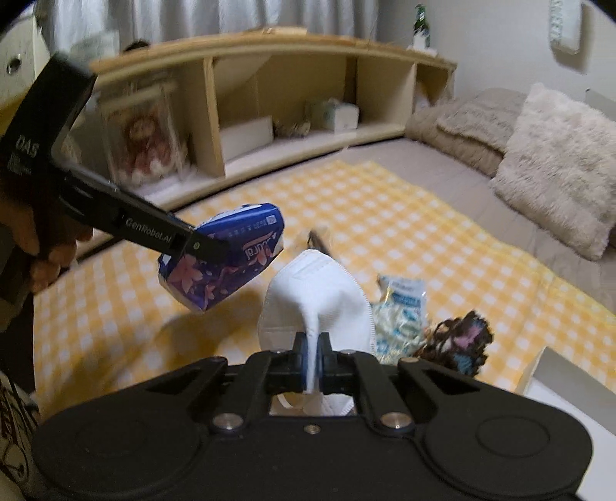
* **range offset pixel [403, 49] behind the small light blue sachet @ [404, 293]:** 11.6 in.
* **pixel [487, 99] depth beyond the white face mask @ [314, 297]:** 21.3 in.
* **pixel [245, 121] depth (from camera):** 24.3 in.
* **pixel [131, 296] camera depth:** 12.6 in.
* **depth reading for pixel [290, 102]:** 31.4 in.
* **the white face mask @ [314, 297] to the small light blue sachet @ [404, 293] dist:** 9.9 in.
